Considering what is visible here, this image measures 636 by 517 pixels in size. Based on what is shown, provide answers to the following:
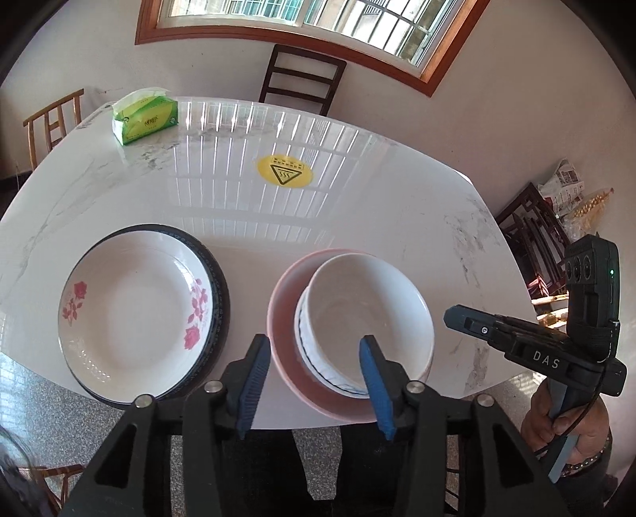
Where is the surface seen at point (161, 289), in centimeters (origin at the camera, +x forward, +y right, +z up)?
(21.3, -15.4, -1.5)

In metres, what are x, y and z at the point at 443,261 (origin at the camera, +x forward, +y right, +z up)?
(0.406, 0.240, 0.026)

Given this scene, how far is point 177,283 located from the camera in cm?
21.9

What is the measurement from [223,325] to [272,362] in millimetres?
62

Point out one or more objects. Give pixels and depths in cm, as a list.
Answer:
- counter [358,191]: 42.7 cm
- green tissue pack [145,117]: 31.3 cm
- pink plate [280,318]: 17.0 cm
- black-rimmed plate [221,286]: 22.6 cm
- yellow warning sticker [284,170]: 39.5 cm
- white bowl [370,314]: 21.5 cm

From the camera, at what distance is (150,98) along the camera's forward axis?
307 millimetres

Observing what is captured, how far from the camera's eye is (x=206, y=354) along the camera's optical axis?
186mm

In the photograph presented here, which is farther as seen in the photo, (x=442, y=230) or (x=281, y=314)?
(x=442, y=230)

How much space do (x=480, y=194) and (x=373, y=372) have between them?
215.5 centimetres

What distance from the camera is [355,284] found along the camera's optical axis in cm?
21.1

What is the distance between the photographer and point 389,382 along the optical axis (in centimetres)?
8.0

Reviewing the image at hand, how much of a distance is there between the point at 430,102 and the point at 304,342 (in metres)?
1.447

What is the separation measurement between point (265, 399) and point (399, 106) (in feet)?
4.591

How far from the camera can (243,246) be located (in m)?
0.290

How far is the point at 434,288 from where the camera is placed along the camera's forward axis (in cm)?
36.0

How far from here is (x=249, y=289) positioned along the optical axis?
0.264 metres

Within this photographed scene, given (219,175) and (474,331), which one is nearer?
(474,331)

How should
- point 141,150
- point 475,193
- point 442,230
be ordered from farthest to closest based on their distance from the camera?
point 475,193 → point 442,230 → point 141,150
